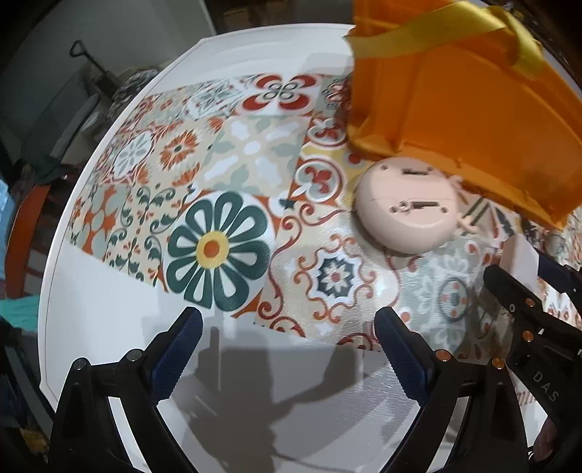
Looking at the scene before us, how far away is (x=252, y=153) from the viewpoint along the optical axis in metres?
0.187

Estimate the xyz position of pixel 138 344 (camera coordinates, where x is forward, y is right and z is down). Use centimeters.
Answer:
(14.8, -13.0, 8.3)

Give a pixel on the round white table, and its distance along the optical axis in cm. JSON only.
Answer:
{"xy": [102, 291], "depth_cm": 16.9}

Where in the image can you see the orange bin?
[466, 106]

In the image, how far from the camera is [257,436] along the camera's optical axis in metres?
0.116

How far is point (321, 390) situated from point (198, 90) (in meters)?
0.379

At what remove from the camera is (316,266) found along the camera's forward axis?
14.8 centimetres

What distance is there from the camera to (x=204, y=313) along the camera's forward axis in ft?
0.488

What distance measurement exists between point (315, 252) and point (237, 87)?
24.7 cm

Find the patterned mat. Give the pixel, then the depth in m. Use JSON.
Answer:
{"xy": [226, 175], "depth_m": 0.184}

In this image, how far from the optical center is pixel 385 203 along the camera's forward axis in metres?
0.119

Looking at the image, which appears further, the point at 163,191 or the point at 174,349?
the point at 163,191

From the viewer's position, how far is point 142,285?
163 mm

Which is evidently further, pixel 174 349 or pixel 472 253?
pixel 472 253

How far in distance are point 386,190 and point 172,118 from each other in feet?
0.919

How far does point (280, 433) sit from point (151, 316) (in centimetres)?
13.6

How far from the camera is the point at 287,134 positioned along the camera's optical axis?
190 millimetres

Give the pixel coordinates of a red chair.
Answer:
(22, 226)

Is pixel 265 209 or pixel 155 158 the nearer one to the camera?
pixel 265 209

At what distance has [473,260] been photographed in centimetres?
13.1

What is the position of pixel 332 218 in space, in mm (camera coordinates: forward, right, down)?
(157, 31, -21)
